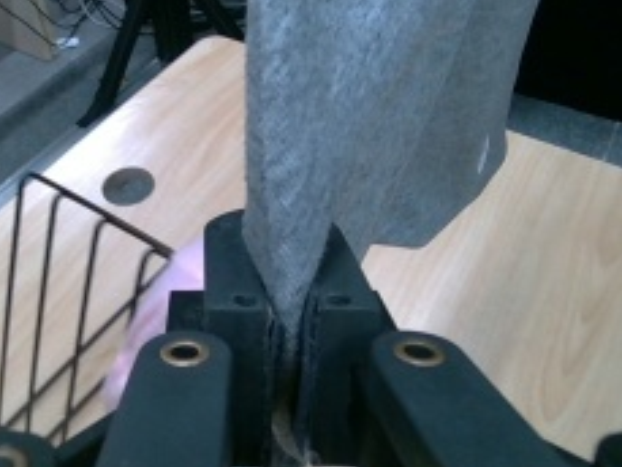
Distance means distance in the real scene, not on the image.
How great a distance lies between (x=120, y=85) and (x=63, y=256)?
1211 mm

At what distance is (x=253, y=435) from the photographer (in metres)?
0.08

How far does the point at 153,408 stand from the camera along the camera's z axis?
0.06 metres

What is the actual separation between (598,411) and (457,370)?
404 mm

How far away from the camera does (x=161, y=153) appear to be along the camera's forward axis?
560mm

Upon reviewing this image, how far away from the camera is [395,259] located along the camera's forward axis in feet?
1.62

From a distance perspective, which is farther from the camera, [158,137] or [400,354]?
[158,137]

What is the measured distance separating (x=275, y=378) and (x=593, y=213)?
0.51 metres

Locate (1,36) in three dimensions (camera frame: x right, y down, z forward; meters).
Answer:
(-0.944, -0.607, 1.662)

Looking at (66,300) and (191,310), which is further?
(66,300)

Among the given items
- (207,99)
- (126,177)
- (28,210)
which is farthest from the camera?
(207,99)

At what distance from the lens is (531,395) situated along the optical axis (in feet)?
1.41

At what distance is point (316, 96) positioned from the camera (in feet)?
0.27

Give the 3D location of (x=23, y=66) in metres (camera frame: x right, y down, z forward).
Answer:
(-0.838, -0.491, 1.600)

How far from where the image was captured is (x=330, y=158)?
0.289 feet

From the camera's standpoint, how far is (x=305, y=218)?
87 mm

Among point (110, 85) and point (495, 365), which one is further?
point (110, 85)

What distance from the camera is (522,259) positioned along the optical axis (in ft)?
1.65

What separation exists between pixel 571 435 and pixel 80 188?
431 mm

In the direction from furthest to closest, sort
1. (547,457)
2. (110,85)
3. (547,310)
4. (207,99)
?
(110,85) > (207,99) > (547,310) > (547,457)

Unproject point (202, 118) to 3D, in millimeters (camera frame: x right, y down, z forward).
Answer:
(-112, -119, 595)

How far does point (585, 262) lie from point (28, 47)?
5.360ft

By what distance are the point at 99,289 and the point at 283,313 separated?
40.6 cm
